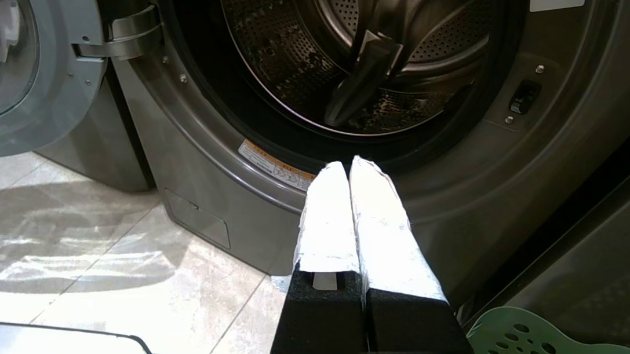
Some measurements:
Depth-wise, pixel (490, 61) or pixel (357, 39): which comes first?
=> pixel (490, 61)
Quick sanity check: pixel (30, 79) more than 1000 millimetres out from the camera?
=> no
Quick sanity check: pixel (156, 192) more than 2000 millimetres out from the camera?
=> no
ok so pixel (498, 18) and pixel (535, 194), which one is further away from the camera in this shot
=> pixel (535, 194)
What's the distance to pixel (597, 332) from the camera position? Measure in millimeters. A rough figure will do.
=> approximately 462 millimetres
